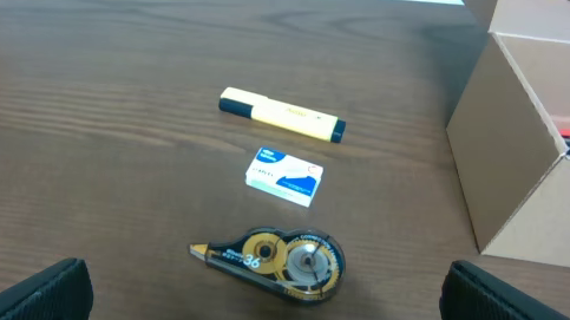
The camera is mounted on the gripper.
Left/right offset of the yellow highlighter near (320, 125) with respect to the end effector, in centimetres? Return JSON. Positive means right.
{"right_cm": 5.0}
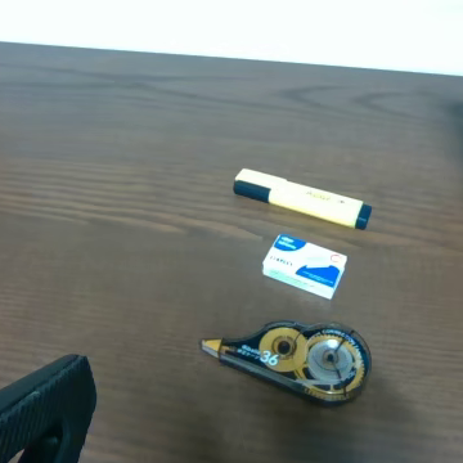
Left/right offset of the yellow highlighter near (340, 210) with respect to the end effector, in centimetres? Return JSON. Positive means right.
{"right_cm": 4.6}
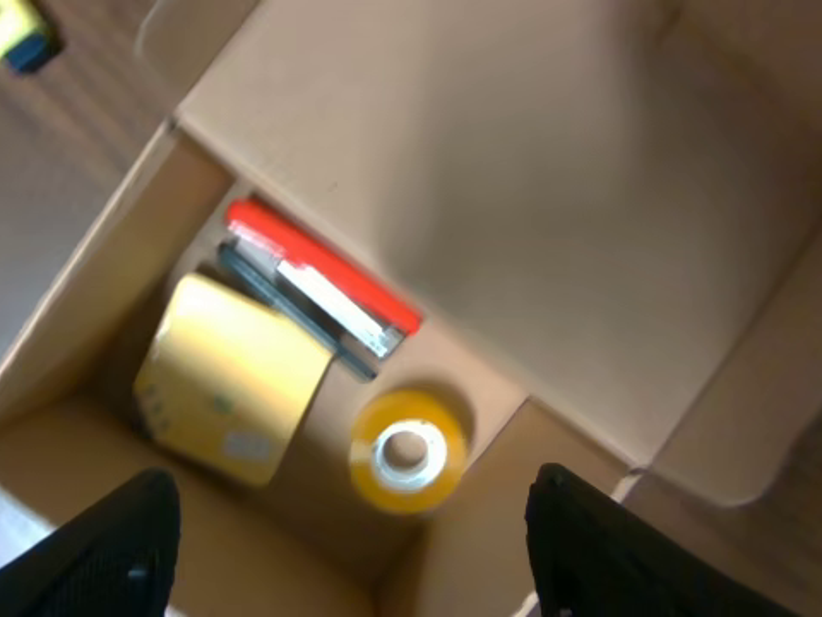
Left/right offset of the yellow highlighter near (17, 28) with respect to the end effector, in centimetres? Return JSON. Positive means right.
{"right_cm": -14.9}
